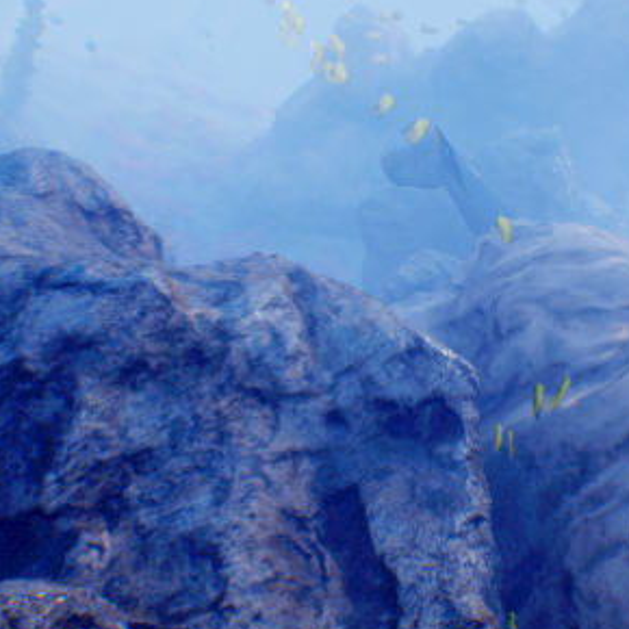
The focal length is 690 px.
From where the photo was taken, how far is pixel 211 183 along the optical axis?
2629cm

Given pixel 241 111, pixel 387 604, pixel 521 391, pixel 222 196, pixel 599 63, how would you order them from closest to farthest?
pixel 387 604 < pixel 521 391 < pixel 599 63 < pixel 222 196 < pixel 241 111

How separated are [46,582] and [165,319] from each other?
1864mm

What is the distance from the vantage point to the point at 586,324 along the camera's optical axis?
7.19 m

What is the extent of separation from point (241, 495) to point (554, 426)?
8.74ft

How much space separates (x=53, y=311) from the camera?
15.7ft

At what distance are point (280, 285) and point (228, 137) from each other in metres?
25.4

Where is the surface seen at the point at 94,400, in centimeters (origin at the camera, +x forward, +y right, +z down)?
(475, -129, 48)

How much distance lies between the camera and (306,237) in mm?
24073

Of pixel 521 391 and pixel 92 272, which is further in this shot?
pixel 521 391

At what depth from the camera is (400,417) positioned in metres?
5.82

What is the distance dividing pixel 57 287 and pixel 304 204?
19400mm

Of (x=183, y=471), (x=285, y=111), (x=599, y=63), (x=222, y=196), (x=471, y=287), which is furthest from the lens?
(x=285, y=111)

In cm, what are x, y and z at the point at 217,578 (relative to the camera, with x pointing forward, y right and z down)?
(449, -50, 150)

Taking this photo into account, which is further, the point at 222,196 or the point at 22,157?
the point at 222,196

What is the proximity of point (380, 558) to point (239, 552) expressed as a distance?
92 cm

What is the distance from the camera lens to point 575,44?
22.8 metres

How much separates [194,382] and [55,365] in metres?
0.89

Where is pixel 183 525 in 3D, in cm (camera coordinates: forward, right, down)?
(469, -74, 125)

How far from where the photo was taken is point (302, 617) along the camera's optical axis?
14.6 feet

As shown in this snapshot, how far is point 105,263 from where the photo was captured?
522 centimetres

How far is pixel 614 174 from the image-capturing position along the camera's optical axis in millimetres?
23969

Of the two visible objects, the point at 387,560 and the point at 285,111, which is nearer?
the point at 387,560
